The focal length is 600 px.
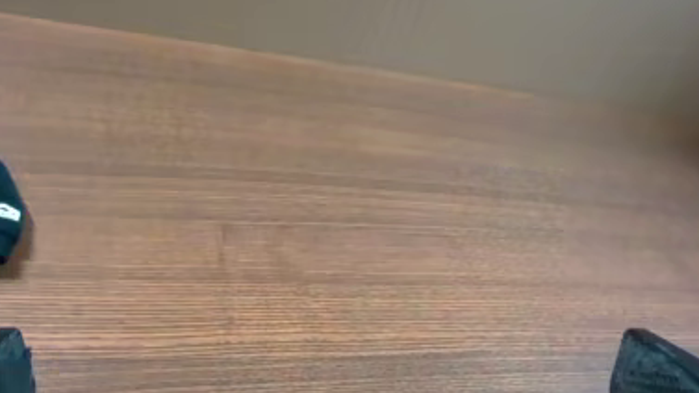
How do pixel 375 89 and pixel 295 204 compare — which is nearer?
pixel 295 204

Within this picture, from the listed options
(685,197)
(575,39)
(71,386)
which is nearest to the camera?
(71,386)

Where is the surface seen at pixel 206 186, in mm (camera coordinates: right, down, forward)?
(-97, -7, 407)

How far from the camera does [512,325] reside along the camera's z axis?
1.259 ft

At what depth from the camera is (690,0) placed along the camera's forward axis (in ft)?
2.277

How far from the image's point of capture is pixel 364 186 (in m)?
0.463

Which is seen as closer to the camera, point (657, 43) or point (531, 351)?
point (531, 351)

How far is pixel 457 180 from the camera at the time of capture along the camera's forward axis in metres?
0.508

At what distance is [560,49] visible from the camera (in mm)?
697

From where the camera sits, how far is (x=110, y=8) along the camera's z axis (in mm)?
542

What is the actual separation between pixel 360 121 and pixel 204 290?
0.262m

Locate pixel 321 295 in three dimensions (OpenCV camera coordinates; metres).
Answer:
(-0.017, 0.057, 0.356)

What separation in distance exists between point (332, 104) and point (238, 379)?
1.046 ft

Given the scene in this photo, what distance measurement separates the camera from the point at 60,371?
0.270 metres

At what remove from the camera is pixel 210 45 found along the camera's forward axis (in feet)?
1.926

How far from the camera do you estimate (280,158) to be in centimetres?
46.2

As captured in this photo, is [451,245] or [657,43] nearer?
[451,245]

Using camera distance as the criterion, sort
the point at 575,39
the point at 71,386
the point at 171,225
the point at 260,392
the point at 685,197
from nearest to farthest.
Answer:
the point at 71,386, the point at 260,392, the point at 171,225, the point at 685,197, the point at 575,39

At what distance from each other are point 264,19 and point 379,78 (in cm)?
13.7

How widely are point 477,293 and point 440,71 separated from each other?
13.69 inches

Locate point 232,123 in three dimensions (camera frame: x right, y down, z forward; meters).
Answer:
(-0.095, -0.060, 0.482)

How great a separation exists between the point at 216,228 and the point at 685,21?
0.632 m

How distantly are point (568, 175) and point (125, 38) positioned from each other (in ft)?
1.442
